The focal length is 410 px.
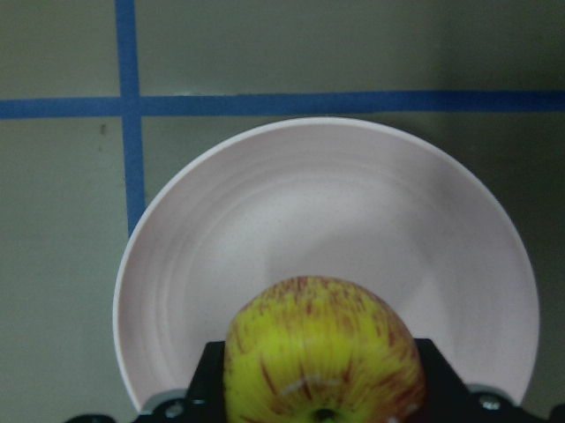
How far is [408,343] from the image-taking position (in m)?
0.14

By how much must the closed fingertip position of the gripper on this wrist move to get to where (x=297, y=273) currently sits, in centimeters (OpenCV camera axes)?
(-0.6, -2.5, 5.3)

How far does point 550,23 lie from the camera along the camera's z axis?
0.19 m

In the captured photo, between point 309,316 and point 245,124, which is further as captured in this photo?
point 245,124

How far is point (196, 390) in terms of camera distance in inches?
4.66

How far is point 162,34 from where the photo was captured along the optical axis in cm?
20.4

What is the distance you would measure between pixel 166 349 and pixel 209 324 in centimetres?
2.6

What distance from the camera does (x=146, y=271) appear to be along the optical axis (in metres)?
0.20

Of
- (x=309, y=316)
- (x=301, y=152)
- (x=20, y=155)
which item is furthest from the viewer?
(x=20, y=155)

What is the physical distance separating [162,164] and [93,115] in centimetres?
4.4

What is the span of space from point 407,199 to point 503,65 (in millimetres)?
80

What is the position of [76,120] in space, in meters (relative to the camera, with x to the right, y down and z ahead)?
(-0.109, -0.047, 0.213)

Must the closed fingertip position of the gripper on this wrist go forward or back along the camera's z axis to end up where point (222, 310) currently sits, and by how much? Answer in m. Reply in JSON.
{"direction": "forward", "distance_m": 0.058}

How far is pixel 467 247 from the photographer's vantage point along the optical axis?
7.77 inches

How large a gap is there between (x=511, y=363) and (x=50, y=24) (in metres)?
0.28

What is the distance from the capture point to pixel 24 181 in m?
0.22

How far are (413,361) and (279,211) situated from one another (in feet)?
0.33

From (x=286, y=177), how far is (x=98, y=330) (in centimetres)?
13.8

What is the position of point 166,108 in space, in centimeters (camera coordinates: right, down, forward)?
(-6.2, -5.2, 20.9)

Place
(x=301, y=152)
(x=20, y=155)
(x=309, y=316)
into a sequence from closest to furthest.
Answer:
(x=309, y=316)
(x=301, y=152)
(x=20, y=155)

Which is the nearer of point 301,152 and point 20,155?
point 301,152

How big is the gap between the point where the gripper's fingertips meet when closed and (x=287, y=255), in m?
0.06

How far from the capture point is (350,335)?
13.0 centimetres

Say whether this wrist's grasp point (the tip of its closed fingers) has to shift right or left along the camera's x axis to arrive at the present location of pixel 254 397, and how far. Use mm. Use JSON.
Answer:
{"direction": "left", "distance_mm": 22}

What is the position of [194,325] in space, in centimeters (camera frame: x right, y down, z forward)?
(-4.9, 6.2, 21.9)

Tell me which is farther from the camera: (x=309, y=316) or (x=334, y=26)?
(x=334, y=26)

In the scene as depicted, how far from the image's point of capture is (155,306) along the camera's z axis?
0.693 feet
